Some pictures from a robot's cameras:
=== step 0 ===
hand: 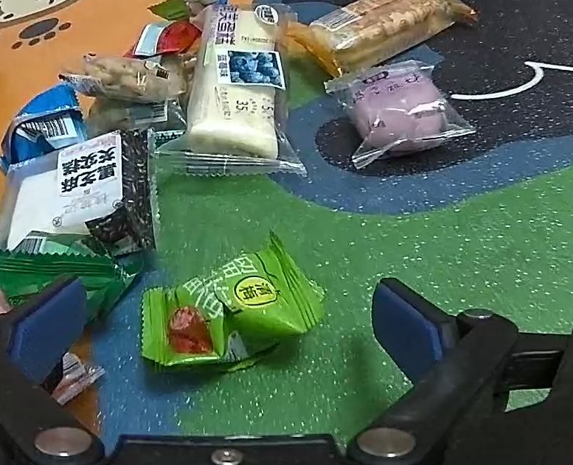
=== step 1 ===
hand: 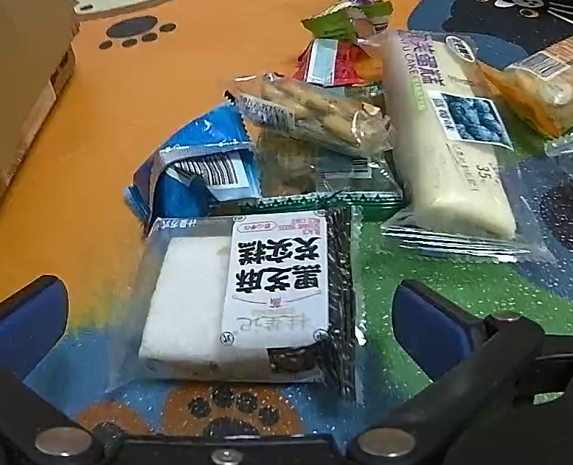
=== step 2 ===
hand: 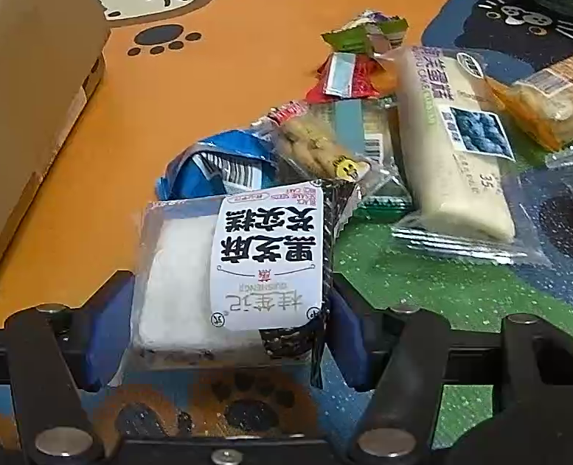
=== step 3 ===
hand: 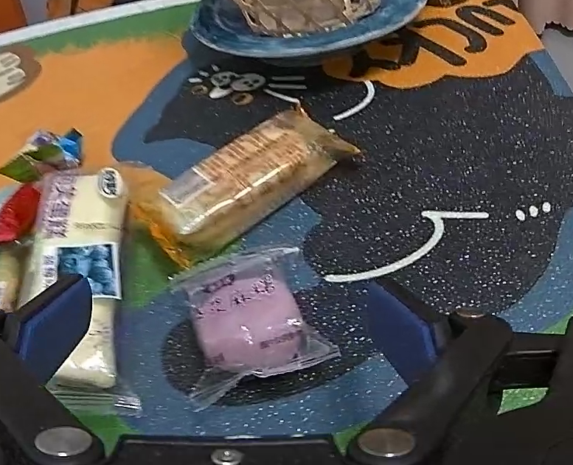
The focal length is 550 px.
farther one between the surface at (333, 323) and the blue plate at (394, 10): The blue plate at (394, 10)
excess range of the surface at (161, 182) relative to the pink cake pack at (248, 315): 9cm
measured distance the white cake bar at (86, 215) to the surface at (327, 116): 14cm
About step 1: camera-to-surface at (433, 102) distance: 21cm
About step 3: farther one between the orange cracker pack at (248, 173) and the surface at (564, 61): The surface at (564, 61)
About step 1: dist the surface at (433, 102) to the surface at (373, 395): 11cm
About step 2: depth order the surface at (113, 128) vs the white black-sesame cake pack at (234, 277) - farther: The surface at (113, 128)
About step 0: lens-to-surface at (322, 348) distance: 19cm
